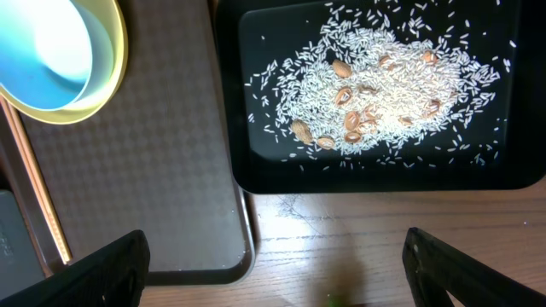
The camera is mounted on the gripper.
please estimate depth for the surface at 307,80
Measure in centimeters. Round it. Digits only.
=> 28
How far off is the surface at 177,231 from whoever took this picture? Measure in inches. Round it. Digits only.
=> 14
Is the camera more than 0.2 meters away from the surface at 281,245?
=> yes
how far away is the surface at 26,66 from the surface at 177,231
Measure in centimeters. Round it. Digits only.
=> 25
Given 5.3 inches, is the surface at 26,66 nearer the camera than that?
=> no
